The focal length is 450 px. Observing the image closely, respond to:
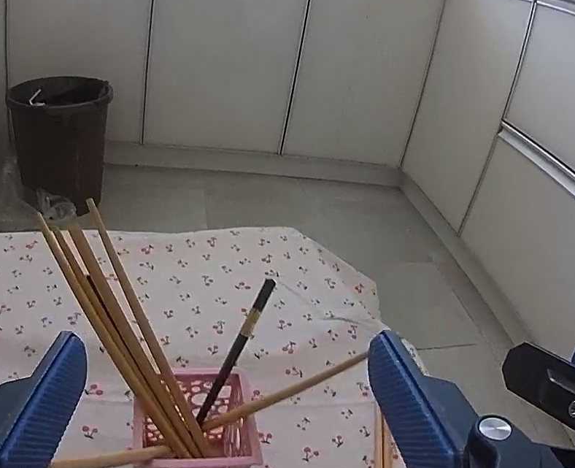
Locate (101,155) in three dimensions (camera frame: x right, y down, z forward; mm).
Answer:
(-439, -187, 997)

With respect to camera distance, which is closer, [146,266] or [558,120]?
[146,266]

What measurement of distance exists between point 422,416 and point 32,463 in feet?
0.265

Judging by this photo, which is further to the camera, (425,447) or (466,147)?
(466,147)

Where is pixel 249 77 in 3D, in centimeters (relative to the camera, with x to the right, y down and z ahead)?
(-9.6, -42.0, 115.6)

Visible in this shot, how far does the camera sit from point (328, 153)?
134.7 centimetres

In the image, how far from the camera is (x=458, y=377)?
0.823 m

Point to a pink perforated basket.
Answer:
[198, 448]

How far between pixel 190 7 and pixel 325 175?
647 millimetres

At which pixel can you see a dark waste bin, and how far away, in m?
(60, 138), 0.862 m

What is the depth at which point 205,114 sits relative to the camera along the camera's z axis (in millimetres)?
1193

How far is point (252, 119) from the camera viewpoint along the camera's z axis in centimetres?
123.2

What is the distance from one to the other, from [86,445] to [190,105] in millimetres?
1006

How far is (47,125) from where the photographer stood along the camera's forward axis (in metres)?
0.834

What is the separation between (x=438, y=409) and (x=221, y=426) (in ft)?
0.752

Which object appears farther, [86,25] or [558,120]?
[86,25]

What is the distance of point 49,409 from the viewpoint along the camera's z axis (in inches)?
3.29

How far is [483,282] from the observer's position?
105.1 cm

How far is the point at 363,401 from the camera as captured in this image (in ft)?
1.380
